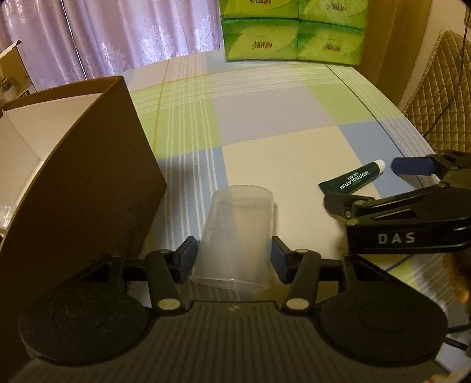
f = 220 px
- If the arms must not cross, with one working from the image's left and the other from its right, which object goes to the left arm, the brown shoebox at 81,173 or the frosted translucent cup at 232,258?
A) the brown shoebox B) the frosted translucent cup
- A)
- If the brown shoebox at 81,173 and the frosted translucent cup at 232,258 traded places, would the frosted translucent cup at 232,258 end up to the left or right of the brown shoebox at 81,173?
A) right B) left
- B)
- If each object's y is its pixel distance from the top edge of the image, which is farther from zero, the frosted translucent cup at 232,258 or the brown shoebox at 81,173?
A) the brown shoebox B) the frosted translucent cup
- B)
